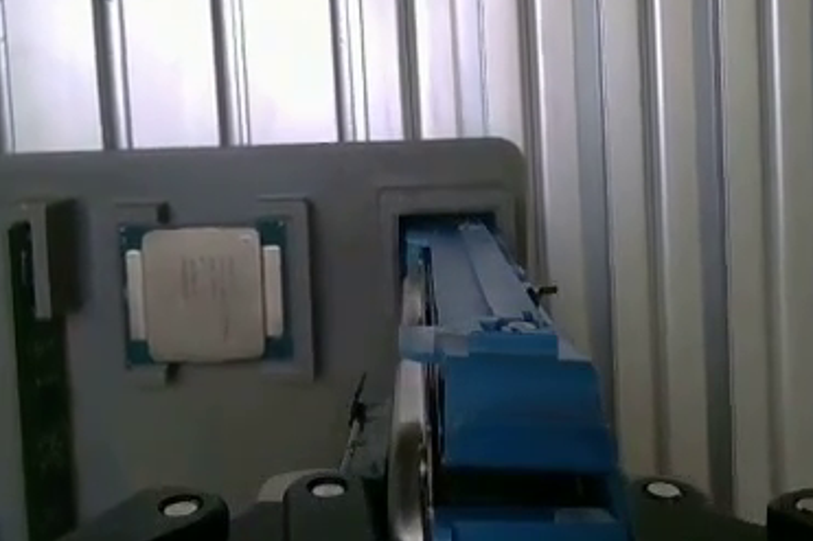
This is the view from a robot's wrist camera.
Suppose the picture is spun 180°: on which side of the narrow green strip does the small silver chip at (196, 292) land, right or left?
Left.
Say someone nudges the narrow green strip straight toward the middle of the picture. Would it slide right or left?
Right.
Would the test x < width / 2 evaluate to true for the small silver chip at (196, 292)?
Yes.
